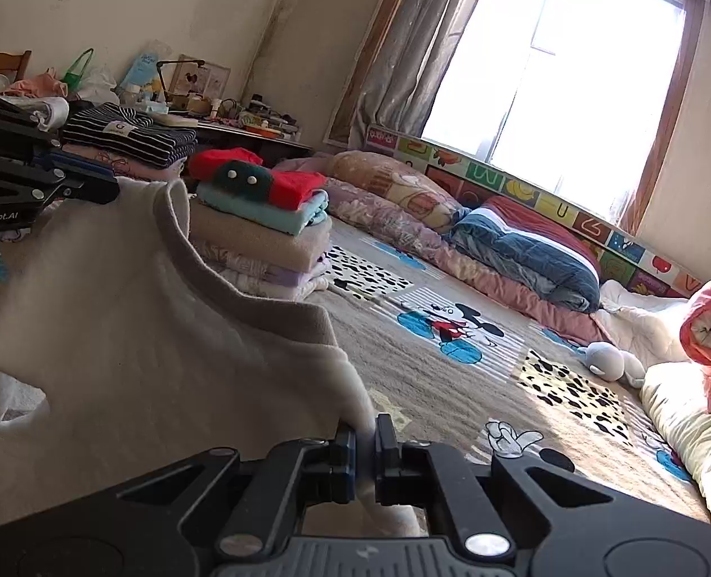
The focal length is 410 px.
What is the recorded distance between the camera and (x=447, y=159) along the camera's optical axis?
177.5 cm

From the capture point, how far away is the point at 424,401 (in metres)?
0.55

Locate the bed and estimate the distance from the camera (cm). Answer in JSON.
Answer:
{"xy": [425, 362], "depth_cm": 65.3}

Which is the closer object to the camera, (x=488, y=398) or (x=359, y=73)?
(x=488, y=398)

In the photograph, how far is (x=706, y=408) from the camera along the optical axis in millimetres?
578

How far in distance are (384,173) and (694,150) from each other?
1.36m

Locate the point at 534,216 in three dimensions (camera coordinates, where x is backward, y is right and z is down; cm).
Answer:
(-155.9, 71.2, -29.8)

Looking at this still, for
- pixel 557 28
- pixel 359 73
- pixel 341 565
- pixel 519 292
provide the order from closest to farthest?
pixel 341 565
pixel 519 292
pixel 557 28
pixel 359 73

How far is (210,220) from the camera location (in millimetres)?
625

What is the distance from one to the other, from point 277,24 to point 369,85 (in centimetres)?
90.1

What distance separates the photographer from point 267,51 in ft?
7.27

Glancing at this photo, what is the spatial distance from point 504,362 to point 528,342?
0.776 ft

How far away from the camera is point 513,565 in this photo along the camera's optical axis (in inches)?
1.93

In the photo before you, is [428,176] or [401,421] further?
[428,176]

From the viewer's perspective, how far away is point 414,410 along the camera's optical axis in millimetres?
517

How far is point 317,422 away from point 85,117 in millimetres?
666

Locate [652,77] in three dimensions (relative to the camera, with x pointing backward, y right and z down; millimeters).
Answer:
(-1342, 1298, -977)

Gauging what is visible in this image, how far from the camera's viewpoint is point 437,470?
0.258 feet
